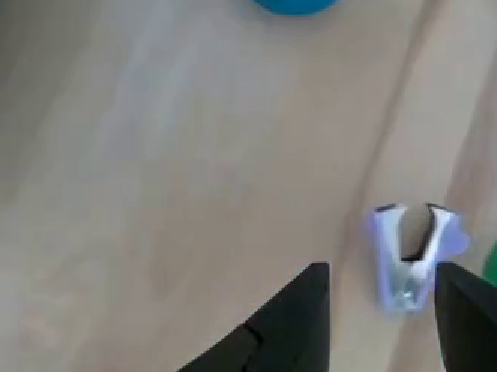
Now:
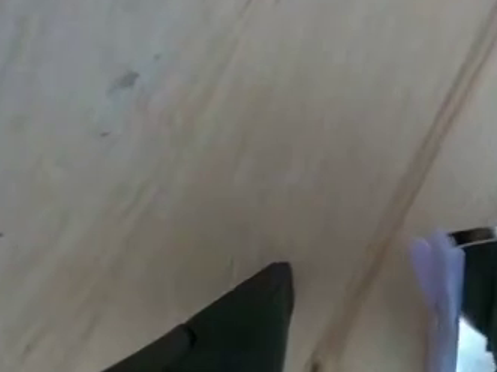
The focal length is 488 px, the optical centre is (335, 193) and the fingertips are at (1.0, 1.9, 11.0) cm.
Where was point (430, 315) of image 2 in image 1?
[374, 249]
